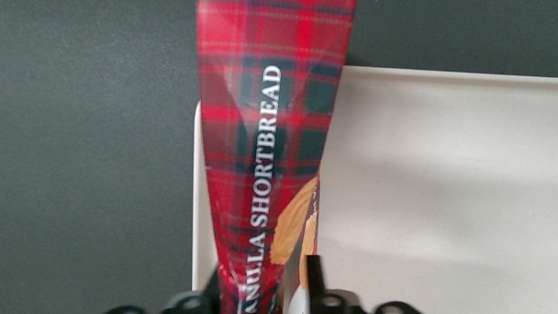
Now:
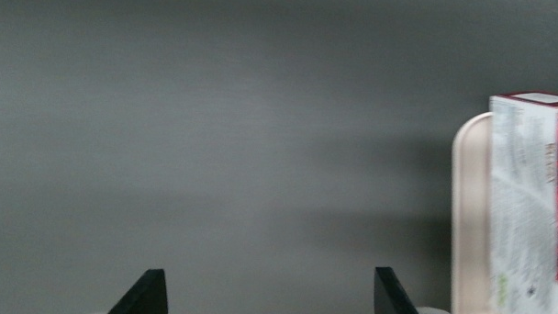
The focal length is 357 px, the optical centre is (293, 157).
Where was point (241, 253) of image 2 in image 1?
out of view
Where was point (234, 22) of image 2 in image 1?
out of view
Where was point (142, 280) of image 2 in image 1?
on the gripper
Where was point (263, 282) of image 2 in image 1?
out of view
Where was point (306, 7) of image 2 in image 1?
out of view
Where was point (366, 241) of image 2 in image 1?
[71, 261]
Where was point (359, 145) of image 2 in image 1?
[61, 99]
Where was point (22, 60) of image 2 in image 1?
out of view
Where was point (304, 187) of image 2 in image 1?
out of view
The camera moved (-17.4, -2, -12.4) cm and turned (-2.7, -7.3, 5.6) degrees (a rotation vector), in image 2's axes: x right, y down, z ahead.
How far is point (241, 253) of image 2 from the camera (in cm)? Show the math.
Match in image 1: out of view, so can't triangulate
Depth ≈ 37.3 cm
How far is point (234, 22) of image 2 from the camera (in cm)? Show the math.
Match in image 1: out of view, so can't triangulate
Depth ≈ 33.7 cm
